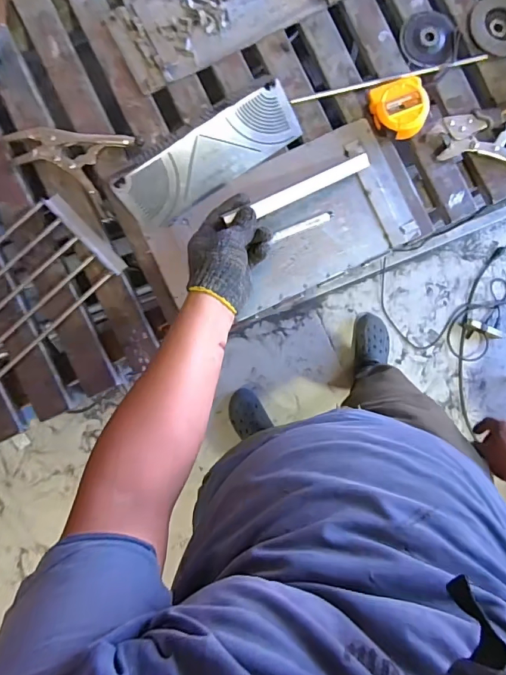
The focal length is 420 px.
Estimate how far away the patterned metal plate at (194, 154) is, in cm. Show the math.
Endpoints: (127, 209), (289, 100)
Physical size: about 28.5 cm
Size in pixels = sqrt((289 - 127)^2 + (209 - 100)^2) = 195 px
Depth = focal length * physical size / size in pixels = 420 * 28.5 / 195 = 61.4 cm
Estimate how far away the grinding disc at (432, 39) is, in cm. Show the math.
Endpoints: (399, 39), (458, 39)
Physical size: about 9.1 cm
Size in pixels = 458 - 399 = 59 px
Depth = focal length * physical size / size in pixels = 420 * 9.1 / 59 = 64.8 cm
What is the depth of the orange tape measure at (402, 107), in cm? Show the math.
Endpoints: (401, 76), (401, 140)
Physical size: about 9.7 cm
Size in pixels = 140 - 76 = 64 px
Depth = focal length * physical size / size in pixels = 420 * 9.7 / 64 = 63.7 cm
